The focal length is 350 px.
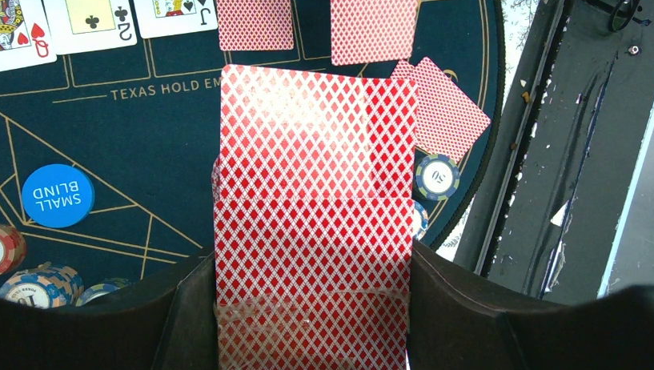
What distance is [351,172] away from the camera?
10.9 centimetres

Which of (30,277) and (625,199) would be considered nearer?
(30,277)

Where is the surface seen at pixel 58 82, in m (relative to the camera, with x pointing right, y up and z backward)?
(-0.215, 0.082, -0.272)

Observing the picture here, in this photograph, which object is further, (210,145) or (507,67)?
(507,67)

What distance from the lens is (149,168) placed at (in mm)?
281

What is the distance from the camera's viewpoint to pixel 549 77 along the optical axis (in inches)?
13.57

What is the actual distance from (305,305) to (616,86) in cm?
41.4

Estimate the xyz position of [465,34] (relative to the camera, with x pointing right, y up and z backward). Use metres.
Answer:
(0.131, 0.143, -0.327)

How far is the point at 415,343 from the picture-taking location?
0.109m

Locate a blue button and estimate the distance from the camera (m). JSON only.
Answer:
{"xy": [57, 195], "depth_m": 0.265}

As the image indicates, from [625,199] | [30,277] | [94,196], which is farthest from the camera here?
[625,199]

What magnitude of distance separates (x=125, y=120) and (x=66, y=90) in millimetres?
50

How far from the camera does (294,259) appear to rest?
0.348 feet

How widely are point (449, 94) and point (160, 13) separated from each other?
0.859 feet

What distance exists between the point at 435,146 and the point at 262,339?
25.7 cm

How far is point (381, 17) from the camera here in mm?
235

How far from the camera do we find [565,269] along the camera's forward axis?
339 mm

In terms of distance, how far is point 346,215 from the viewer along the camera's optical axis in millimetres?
109
